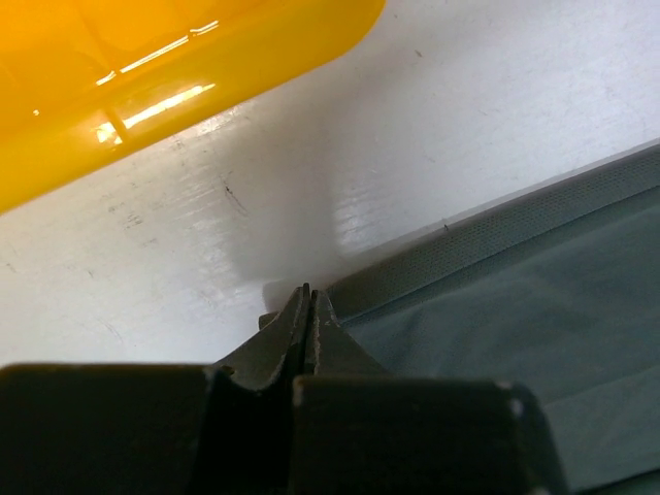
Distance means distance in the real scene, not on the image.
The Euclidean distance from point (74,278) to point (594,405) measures 25.6 cm.
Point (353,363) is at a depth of 8.1 cm.
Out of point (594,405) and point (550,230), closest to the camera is point (550,230).
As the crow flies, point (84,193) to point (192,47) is 6.3 cm.
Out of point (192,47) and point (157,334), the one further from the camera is point (157,334).
